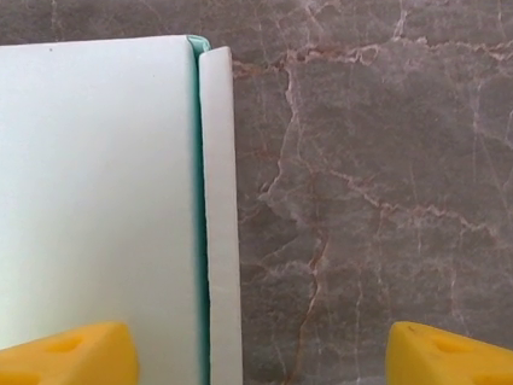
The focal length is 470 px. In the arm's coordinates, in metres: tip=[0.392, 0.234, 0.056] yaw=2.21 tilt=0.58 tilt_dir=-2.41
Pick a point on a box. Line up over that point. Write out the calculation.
Box: pixel (22, 194)
Where the gripper would land: (266, 307)
Error right in the picture ≈ -0.050 m
Error up in the picture ≈ 0.030 m
Picture right, in the arm's axes = (cos(yaw), sin(yaw)) = (cos(2.21), sin(2.21)) = (-0.597, 0.803)
Picture up, in the arm's axes = (-sin(yaw), cos(yaw)) = (-0.803, -0.597)
Move = error right × picture right + error up × picture up = -0.050 × (-0.597, 0.803) + 0.030 × (-0.803, -0.597) = (0.006, -0.058) m
Target = tip + move = (0.392, 0.234) + (0.006, -0.058) = (0.398, 0.176) m
Distance to move = √(0.006² + (-0.058)²) = 0.058 m
Lined up already (within 0.02 m)? 0.058 ≥ 0.02, so no
